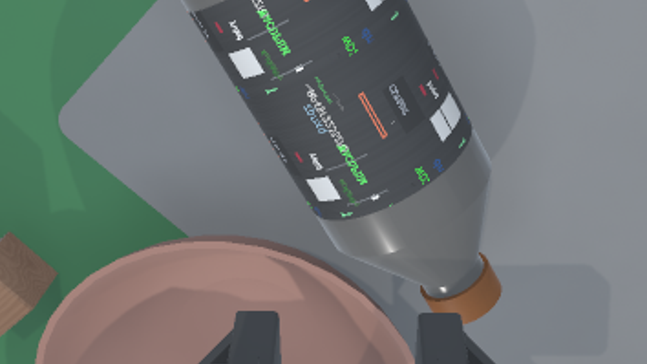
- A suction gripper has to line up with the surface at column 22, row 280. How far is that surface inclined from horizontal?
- around 90°
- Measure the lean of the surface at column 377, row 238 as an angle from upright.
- around 74°
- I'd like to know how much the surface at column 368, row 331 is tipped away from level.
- around 46°
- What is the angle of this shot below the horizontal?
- around 62°
